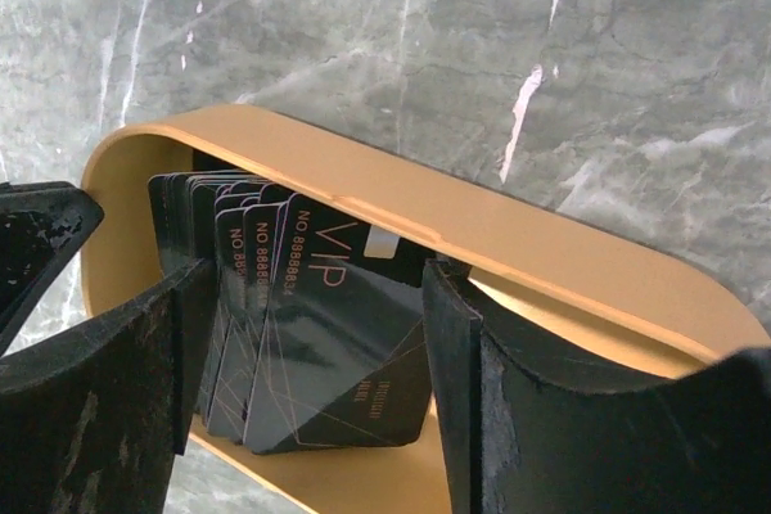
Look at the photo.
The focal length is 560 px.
the card at (342, 379) from gripper fingertips (m) = 0.04
